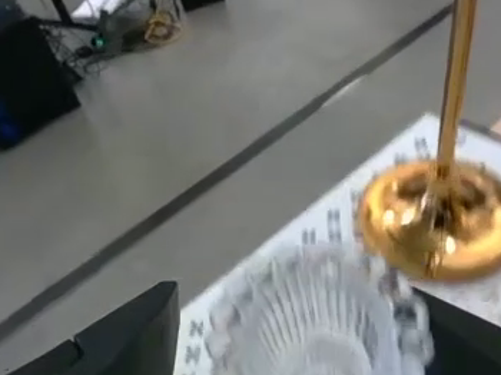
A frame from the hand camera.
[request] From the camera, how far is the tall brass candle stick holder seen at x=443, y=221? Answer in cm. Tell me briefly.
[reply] Its depth is about 18.4 cm.
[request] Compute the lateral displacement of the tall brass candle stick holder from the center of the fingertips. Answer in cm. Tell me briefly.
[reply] Maybe 7.0 cm to the right.
